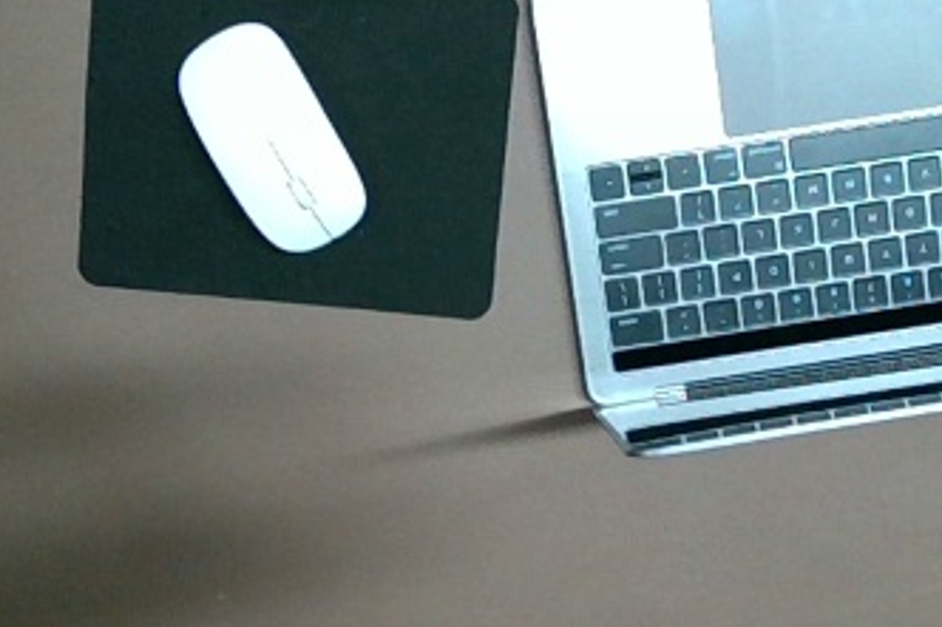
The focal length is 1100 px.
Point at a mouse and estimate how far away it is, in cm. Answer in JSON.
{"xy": [265, 129], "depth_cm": 51.6}
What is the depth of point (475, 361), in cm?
55.3
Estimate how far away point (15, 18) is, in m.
0.53
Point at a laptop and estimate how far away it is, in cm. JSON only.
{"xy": [863, 165], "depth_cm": 53.7}
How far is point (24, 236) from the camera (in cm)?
54.3
